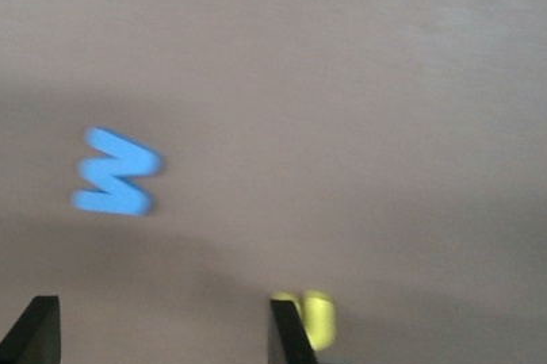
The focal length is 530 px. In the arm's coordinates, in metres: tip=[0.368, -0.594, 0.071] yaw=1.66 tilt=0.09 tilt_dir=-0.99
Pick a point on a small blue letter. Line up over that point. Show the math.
Small blue letter: at (118, 195)
Where the gripper would land: (187, 251)
Error right in the picture ≈ -0.030 m
Error up in the picture ≈ 0.029 m
Picture right, in the arm's axes = (cos(yaw), sin(yaw)) = (cos(1.66), sin(1.66)) = (-0.089, 0.996)
Picture up, in the arm's axes = (-sin(yaw), cos(yaw)) = (-0.996, -0.089)
Move = error right * picture right + error up * picture up = -0.030 * (-0.089, 0.996) + 0.029 * (-0.996, -0.089) = (-0.026, -0.032) m
Target = tip + move = (0.368, -0.594) + (-0.026, -0.032) = (0.342, -0.626) m
Length of the move = sqrt((-0.026)^2 + (-0.032)^2) = 0.041 m
Lined up already (within 0.02 m)? 0.041 >= 0.02, so no
